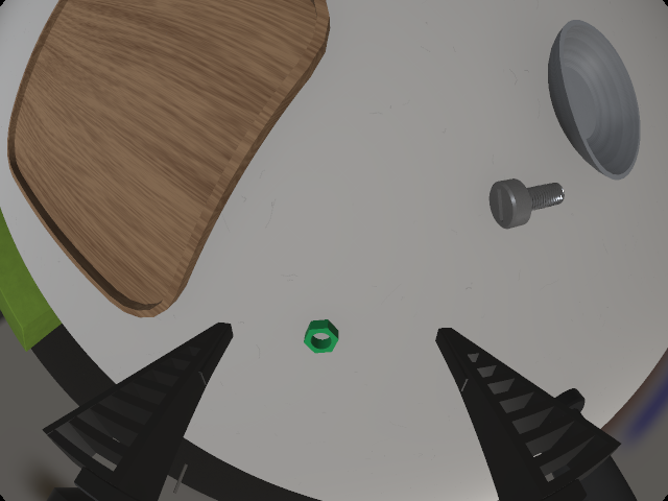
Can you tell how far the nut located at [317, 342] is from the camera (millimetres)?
134 millimetres
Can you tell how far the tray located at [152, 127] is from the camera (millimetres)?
98 millimetres
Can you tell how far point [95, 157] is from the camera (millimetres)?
101 millimetres
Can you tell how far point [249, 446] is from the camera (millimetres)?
181 millimetres
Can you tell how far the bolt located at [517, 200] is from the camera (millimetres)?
90 millimetres
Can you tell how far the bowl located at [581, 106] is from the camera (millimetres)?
86 millimetres
